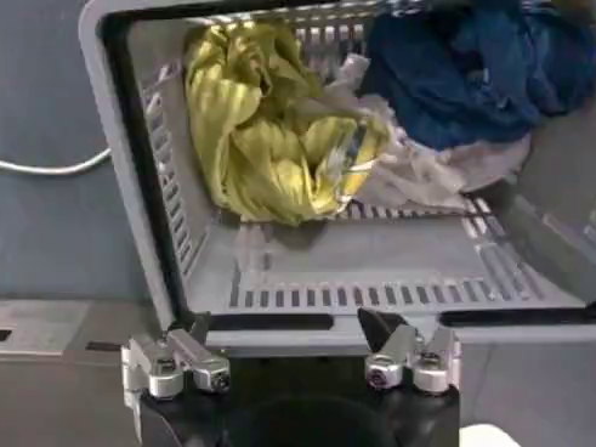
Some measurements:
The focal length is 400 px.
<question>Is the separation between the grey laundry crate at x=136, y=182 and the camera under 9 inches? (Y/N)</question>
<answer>N</answer>
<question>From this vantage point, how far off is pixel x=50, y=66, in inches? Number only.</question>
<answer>24.3</answer>
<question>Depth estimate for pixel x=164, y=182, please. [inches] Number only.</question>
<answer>16.3</answer>
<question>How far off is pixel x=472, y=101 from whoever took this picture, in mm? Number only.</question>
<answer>497</answer>
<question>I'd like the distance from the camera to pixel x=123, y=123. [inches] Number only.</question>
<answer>13.1</answer>
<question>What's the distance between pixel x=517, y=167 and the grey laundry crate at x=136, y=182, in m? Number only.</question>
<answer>0.517</answer>
